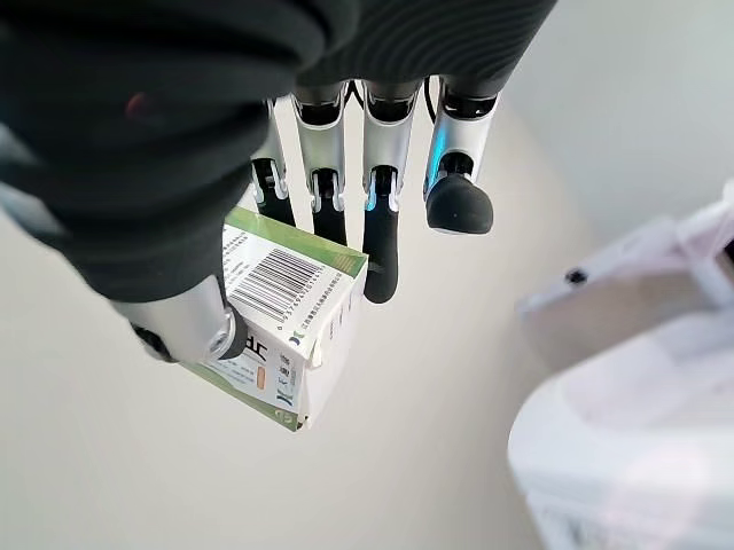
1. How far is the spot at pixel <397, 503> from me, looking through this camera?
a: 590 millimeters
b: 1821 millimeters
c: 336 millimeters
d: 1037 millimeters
a
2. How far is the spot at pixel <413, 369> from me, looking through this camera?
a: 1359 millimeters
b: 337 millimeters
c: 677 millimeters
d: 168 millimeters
c
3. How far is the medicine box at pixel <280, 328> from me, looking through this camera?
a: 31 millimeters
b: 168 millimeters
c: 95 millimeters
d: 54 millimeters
c
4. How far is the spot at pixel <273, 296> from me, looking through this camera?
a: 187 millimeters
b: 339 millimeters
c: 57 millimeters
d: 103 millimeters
d
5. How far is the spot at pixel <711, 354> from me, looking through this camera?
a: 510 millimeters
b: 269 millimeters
a
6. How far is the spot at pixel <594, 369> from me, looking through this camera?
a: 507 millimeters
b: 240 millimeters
a
